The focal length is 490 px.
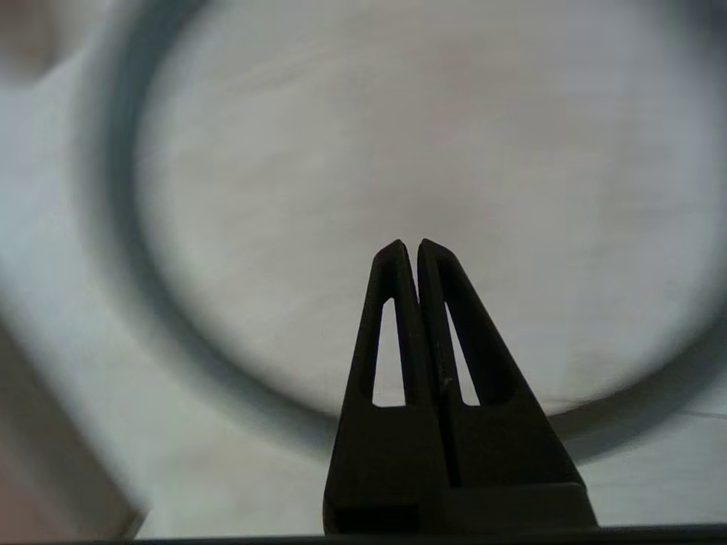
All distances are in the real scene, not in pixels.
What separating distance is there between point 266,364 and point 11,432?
6.58 inches

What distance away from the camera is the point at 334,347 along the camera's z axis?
0.260 m

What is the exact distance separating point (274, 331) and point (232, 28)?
14.6 cm

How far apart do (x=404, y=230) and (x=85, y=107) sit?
0.145 metres

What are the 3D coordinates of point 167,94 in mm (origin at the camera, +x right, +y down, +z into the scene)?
(-79, -72, 198)

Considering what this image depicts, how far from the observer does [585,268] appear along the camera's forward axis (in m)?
0.200

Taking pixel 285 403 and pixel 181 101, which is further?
pixel 285 403

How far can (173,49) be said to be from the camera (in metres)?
0.188

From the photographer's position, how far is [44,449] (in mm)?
322

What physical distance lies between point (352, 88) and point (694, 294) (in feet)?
0.524

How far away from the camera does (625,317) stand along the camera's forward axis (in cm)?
20.9

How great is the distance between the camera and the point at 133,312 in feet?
0.905

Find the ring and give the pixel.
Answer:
(120,247)

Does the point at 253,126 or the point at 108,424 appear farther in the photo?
the point at 108,424

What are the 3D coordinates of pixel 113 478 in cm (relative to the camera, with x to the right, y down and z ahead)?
(-19.9, 16.3, 38.6)

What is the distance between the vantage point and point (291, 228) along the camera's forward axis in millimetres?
222

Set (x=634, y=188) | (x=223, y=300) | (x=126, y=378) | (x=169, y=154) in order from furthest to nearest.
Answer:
(x=126, y=378)
(x=223, y=300)
(x=169, y=154)
(x=634, y=188)

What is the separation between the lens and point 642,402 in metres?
0.233
